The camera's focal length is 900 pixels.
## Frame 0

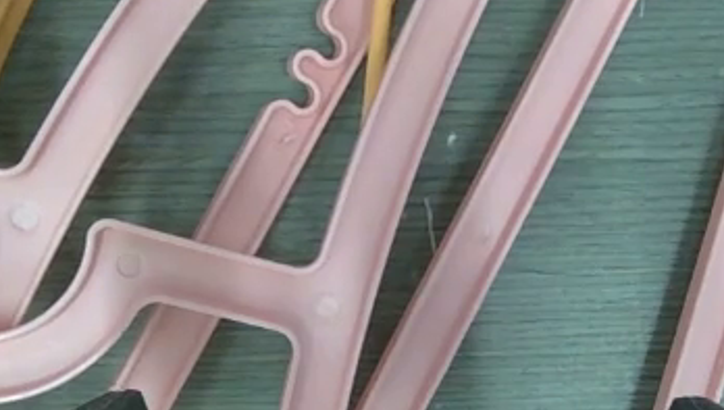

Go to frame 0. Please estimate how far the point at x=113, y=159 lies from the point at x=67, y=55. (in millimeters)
That's roughly 30 millimetres.
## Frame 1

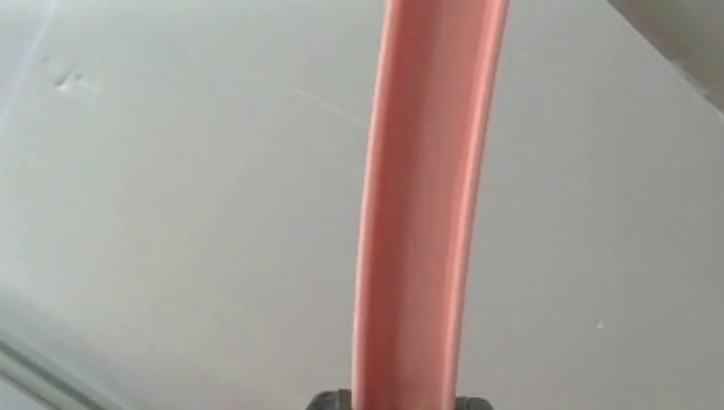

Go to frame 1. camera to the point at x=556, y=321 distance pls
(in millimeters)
I'd say 523 millimetres.
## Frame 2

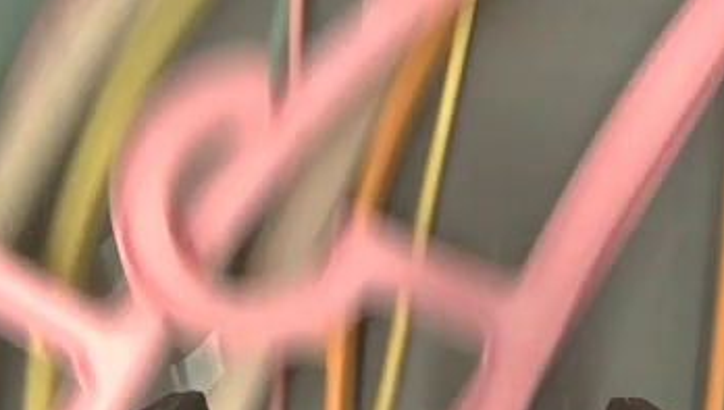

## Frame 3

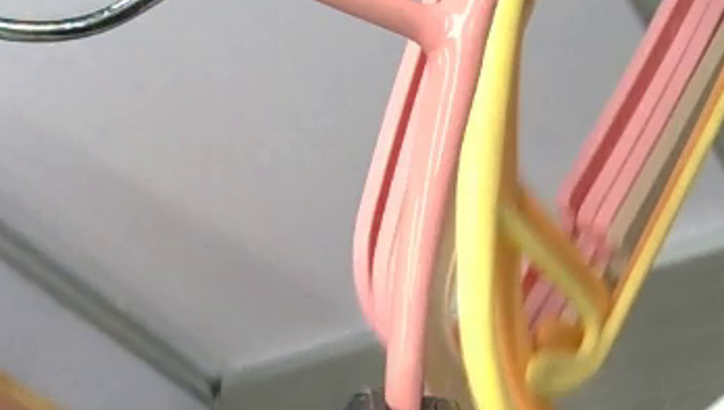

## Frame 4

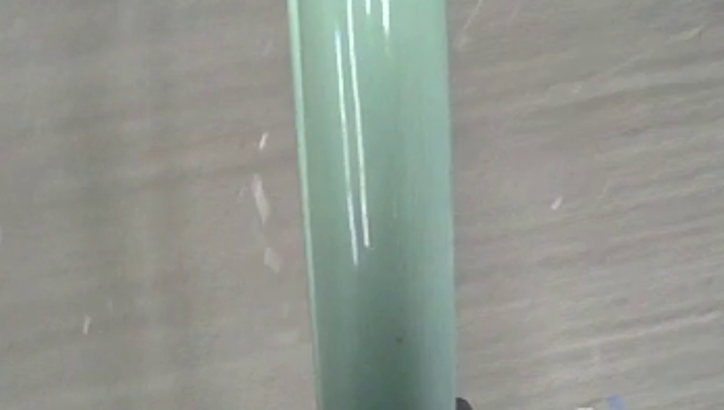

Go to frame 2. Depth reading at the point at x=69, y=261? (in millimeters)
Its depth is about 317 millimetres.
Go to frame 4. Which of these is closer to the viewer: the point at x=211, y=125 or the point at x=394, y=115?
Looks like the point at x=394, y=115.
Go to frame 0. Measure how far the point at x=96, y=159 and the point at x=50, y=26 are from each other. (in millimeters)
Looks like 57 millimetres.
